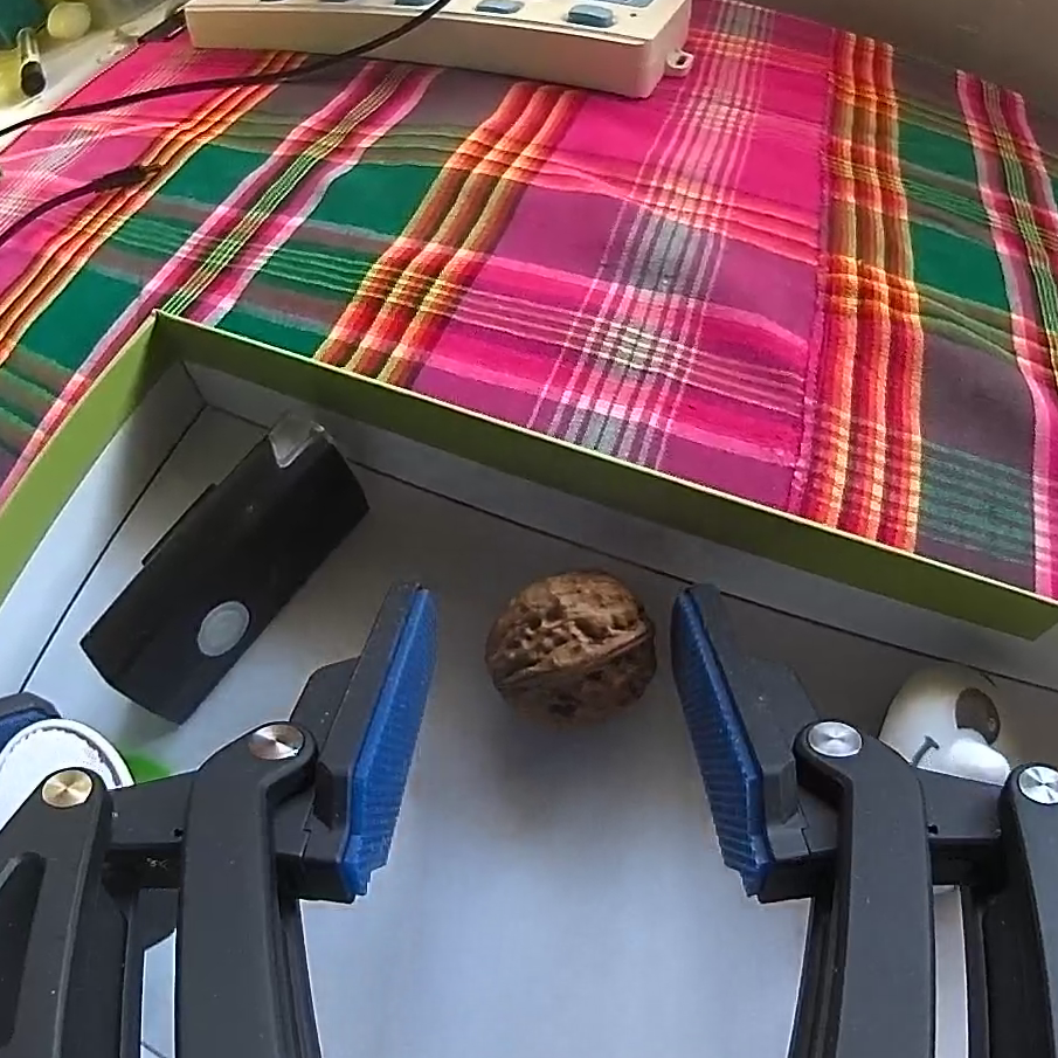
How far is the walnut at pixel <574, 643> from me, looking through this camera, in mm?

114 mm

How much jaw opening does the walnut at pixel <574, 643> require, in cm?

2.9 cm

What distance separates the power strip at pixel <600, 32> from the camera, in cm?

24.5 cm

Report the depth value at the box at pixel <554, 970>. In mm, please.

101 mm

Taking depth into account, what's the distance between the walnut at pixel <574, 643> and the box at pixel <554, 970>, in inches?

2.5 in

